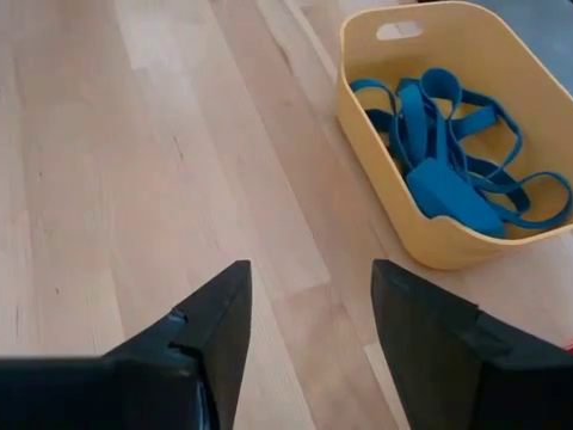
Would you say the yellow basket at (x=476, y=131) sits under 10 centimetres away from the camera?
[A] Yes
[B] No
B
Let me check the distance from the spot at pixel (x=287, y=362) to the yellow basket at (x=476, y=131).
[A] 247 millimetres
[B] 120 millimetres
A
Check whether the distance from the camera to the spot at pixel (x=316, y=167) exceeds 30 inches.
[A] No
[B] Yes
A
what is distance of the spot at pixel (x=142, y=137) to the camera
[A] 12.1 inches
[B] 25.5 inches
A
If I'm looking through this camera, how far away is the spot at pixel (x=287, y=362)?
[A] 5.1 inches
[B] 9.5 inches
B
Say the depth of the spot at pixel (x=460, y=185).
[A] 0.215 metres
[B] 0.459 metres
A
